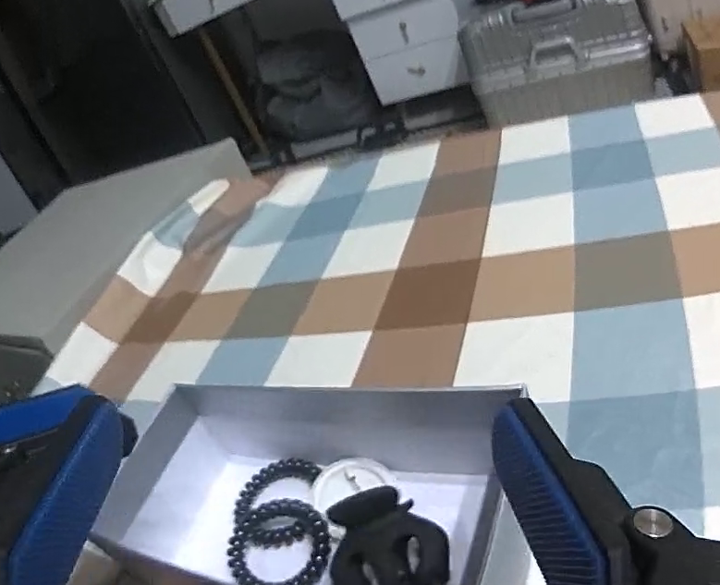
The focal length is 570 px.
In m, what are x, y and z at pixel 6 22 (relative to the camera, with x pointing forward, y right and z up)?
(1.963, -1.554, 1.184)

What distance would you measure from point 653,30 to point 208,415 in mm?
1530

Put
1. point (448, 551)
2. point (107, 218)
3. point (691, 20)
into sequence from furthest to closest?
point (691, 20), point (107, 218), point (448, 551)

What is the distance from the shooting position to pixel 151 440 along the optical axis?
26.7 centimetres

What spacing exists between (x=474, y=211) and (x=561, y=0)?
103.5cm

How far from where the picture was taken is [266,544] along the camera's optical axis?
0.257m

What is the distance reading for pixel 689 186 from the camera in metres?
0.341

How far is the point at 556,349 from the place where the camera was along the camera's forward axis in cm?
29.1

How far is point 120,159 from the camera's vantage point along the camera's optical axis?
7.304ft

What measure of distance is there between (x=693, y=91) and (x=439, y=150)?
111.3 cm

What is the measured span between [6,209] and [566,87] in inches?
112.58

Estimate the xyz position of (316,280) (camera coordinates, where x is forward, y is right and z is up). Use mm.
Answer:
(438, -33, 9)

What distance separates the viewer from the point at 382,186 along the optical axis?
1.704ft

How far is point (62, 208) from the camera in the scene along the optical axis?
794 mm

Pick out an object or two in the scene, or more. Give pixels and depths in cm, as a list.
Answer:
- small white round case (356, 476): 26.3 cm
- checked tablecloth (709, 275): 27.9 cm
- grey open box (194, 423): 29.5 cm

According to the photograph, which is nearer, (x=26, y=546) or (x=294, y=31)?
(x=26, y=546)

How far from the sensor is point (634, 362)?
0.857 ft

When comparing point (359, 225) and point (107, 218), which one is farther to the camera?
point (107, 218)
